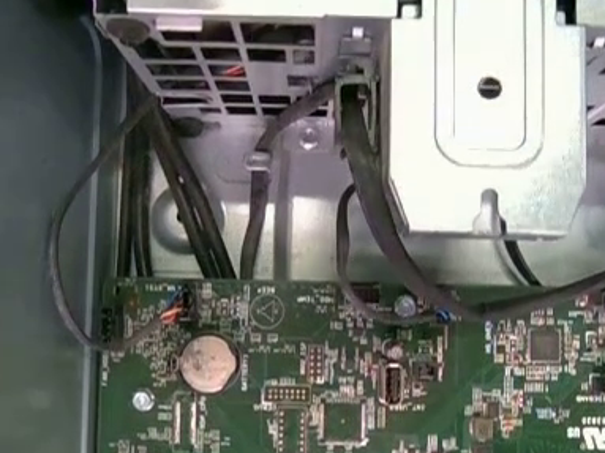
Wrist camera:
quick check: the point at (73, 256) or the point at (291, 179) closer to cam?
point at (73, 256)
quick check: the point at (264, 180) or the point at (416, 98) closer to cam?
point at (416, 98)
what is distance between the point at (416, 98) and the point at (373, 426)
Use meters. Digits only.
0.125
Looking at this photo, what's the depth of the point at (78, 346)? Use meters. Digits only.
0.217
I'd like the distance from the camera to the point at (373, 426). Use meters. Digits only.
0.224
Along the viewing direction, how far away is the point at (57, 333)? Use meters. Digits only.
0.199
